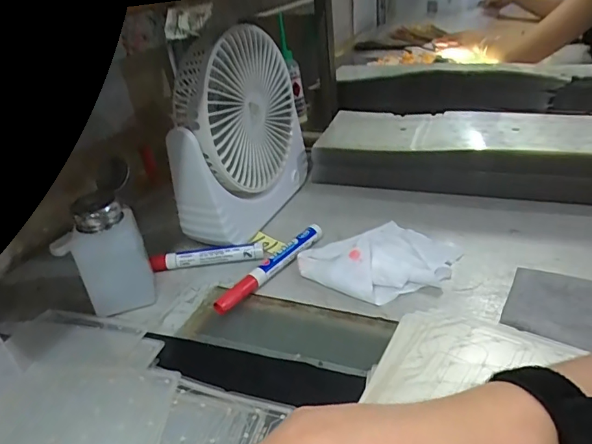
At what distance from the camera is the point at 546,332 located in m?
0.329

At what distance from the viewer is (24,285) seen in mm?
477

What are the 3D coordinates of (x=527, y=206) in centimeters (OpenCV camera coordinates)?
(25.0, -1.6, 49.8)

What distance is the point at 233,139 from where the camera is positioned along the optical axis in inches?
17.67

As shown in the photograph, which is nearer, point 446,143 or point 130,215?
point 130,215

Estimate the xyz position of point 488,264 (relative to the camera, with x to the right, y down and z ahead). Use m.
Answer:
(0.176, 0.039, 0.422)

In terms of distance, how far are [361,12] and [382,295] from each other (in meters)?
1.426

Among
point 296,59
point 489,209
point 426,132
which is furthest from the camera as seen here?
point 296,59

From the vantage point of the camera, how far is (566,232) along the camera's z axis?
45.5cm

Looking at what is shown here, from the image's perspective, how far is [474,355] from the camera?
315mm

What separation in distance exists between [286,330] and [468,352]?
0.140m

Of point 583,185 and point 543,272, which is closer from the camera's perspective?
point 543,272

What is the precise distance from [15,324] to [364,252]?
0.325 metres

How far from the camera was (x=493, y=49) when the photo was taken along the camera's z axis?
1318 millimetres

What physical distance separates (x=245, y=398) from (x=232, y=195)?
20.9 centimetres

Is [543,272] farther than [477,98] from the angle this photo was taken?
No

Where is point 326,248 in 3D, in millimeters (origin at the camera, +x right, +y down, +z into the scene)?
(30, 26, 447)

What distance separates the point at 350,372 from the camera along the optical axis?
32.9 centimetres

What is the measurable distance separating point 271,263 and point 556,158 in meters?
0.308

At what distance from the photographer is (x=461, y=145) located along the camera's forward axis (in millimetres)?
499

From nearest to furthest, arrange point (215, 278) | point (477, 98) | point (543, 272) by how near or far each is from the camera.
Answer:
1. point (543, 272)
2. point (215, 278)
3. point (477, 98)

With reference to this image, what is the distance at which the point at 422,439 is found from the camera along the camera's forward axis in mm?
190

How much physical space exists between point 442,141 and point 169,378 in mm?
381
